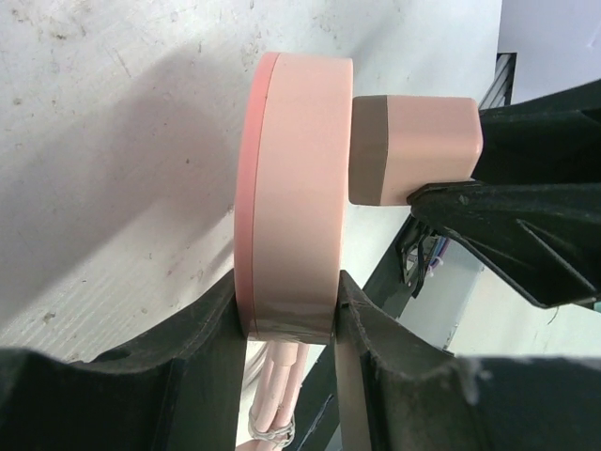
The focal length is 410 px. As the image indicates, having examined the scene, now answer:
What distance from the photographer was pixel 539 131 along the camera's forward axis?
6.37 inches

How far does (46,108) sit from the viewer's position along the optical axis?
0.13 metres

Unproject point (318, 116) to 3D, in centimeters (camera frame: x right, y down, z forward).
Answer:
(0.5, -2.8, 10.6)

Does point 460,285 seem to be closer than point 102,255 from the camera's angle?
No

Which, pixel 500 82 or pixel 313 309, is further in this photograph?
pixel 500 82

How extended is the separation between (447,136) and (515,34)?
588mm

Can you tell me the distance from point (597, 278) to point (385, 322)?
11.5cm

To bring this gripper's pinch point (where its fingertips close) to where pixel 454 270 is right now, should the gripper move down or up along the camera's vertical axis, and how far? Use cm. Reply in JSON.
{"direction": "down", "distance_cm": 6.1}

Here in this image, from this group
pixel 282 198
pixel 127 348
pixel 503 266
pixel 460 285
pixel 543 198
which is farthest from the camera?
pixel 460 285

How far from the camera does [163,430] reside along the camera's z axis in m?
0.06

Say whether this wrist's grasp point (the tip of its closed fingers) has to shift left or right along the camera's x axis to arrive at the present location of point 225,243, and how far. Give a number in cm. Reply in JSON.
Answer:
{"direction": "left", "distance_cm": 3.6}

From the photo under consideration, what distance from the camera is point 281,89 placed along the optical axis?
10.9 centimetres

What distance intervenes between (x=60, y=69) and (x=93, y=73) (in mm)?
11

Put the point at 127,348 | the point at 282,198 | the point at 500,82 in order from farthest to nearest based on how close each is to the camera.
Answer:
the point at 500,82, the point at 282,198, the point at 127,348

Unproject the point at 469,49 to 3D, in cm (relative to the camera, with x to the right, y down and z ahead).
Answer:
(18.6, -19.4, 44.5)

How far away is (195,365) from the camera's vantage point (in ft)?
0.25

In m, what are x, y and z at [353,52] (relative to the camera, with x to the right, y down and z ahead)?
(0.034, -0.112, 0.263)

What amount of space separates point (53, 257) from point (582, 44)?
2.238 ft

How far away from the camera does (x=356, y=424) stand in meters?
0.07

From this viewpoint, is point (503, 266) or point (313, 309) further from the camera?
point (503, 266)

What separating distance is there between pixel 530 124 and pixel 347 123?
9.6cm

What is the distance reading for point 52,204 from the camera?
5.46 inches

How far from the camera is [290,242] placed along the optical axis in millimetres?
103

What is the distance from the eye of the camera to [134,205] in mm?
165

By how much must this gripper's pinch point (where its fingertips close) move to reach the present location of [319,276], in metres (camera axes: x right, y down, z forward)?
(0.009, -0.005, -0.043)

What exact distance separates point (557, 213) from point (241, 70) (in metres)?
0.14

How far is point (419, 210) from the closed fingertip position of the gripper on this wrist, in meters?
0.06
